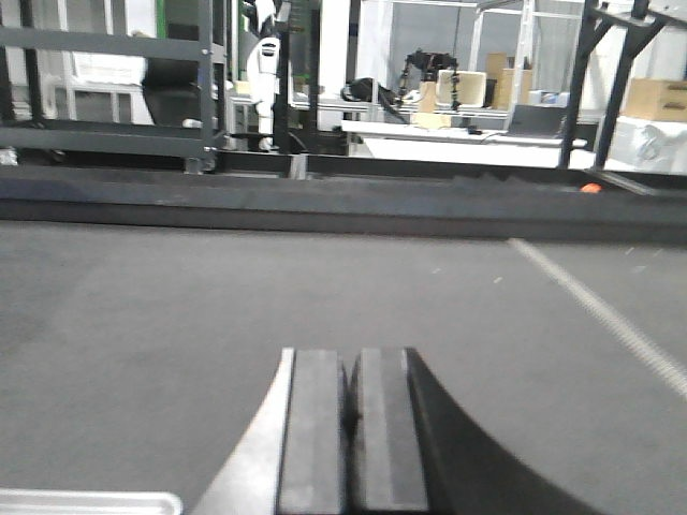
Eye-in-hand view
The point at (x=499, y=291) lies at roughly 75.7 centimetres from the camera.
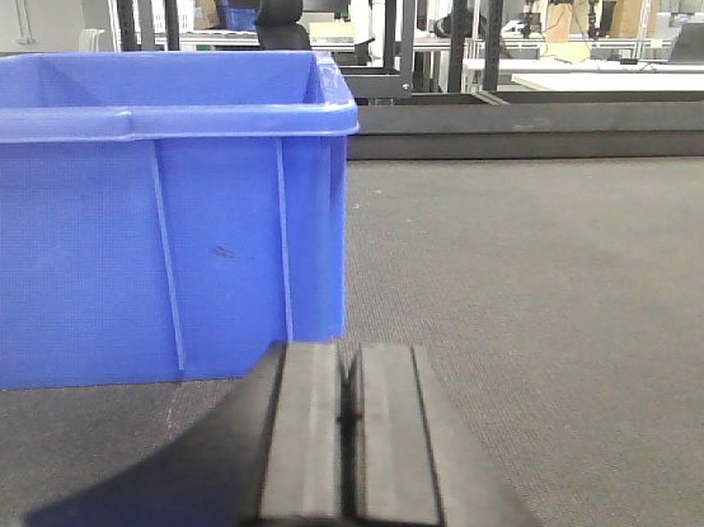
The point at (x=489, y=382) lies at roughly 39.5 centimetres from the camera.
